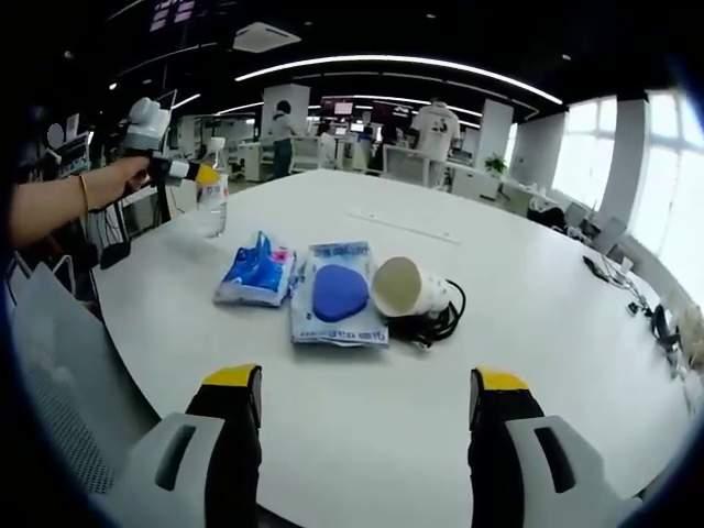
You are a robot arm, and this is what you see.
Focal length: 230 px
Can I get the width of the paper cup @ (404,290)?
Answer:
Close to 0.060 metres.
